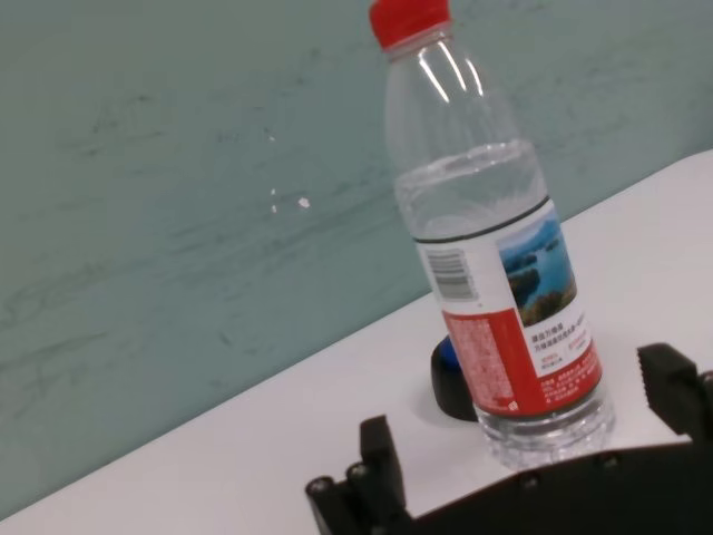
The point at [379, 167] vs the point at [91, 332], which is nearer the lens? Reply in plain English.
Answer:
Depth-wise, of the point at [379, 167] and the point at [91, 332], the nearer is the point at [91, 332].
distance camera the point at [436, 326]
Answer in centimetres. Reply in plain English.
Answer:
The camera is separated from the point at [436, 326] by 54.4 centimetres.
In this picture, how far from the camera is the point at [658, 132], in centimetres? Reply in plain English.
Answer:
The camera sees the point at [658, 132] at a depth of 72.7 centimetres.
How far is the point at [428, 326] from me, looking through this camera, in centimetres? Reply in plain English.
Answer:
From the lens, the point at [428, 326] is about 54.9 centimetres away.
